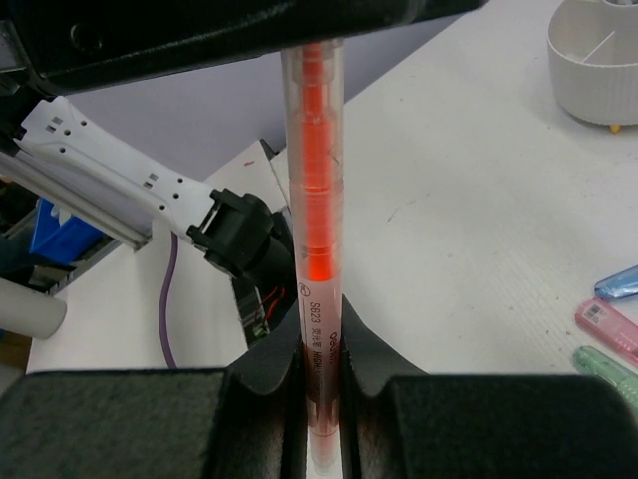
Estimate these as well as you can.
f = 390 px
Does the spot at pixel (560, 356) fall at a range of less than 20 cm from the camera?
No
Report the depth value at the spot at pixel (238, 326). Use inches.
About 21 in
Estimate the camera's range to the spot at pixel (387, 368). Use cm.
About 8 cm
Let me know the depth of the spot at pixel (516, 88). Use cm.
About 50 cm
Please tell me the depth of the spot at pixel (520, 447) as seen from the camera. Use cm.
About 3 cm
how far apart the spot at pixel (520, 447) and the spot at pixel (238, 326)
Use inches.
About 21 in
